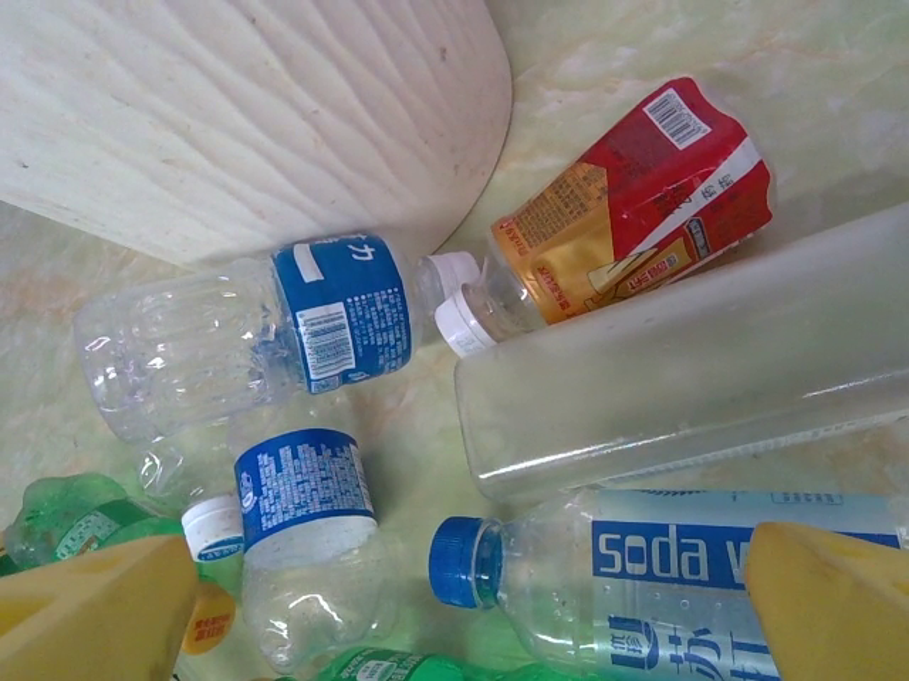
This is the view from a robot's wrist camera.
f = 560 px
1. Using the blue cap near (456, 538) as the anchor, which vertical direction in the image is the blue-labelled bottle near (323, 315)? Answer up or down.
Up.
2. fingertips to the left of the blue-labelled bottle? Write 1 for yes and 0 for no.
0
